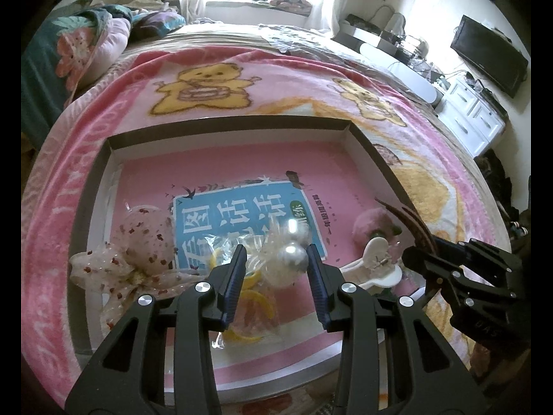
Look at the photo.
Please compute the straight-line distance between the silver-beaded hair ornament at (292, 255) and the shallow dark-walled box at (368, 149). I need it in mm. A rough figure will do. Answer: 178
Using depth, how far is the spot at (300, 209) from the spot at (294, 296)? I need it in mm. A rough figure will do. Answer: 77
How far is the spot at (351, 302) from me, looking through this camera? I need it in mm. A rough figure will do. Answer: 69
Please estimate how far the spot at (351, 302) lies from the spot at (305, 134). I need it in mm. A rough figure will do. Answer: 202
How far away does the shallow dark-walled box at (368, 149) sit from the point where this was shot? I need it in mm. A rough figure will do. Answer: 216
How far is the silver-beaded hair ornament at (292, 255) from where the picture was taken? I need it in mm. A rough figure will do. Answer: 107
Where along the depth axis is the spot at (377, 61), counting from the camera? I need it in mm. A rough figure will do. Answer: 1424
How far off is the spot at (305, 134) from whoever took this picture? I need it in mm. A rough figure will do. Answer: 228
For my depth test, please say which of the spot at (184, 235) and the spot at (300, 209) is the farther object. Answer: spot at (300, 209)
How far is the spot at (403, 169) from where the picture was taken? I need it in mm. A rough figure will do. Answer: 272
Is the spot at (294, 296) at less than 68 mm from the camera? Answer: No
